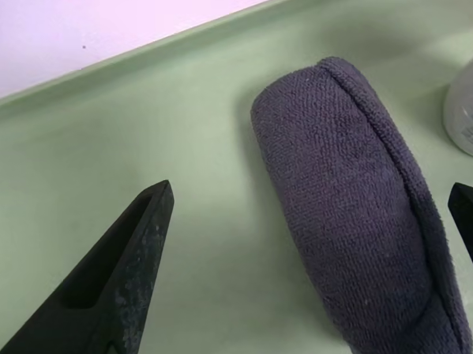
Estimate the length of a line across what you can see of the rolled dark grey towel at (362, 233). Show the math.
Real span ≈ 5.2 cm
Edges: (301, 259), (434, 204)
Apparent span = √((434 - 301)² + (259 - 204)²) = 144 px
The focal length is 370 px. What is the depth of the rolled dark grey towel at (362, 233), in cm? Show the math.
Distance from the camera = focal length · real span / apparent span = 370 · 5.2 / 144 = 13.4 cm
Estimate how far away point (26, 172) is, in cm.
17.5
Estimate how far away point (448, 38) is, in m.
0.18
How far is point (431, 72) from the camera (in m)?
0.18
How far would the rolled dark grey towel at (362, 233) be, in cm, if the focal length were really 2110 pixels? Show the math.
Distance from the camera = focal length · real span / apparent span = 2110 · 5.2 / 144 = 76.2 cm
